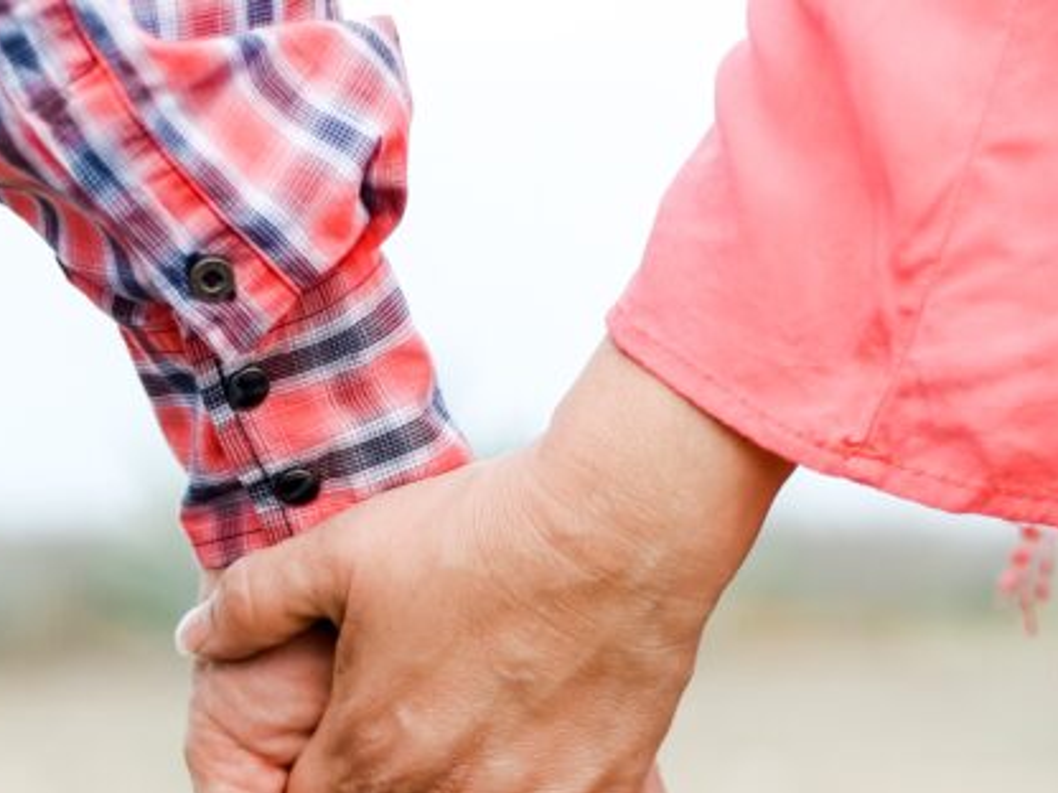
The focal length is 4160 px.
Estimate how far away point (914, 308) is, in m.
0.996
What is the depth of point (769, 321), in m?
1.016
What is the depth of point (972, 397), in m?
0.996
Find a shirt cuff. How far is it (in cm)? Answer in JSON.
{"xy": [298, 413], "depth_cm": 117.6}
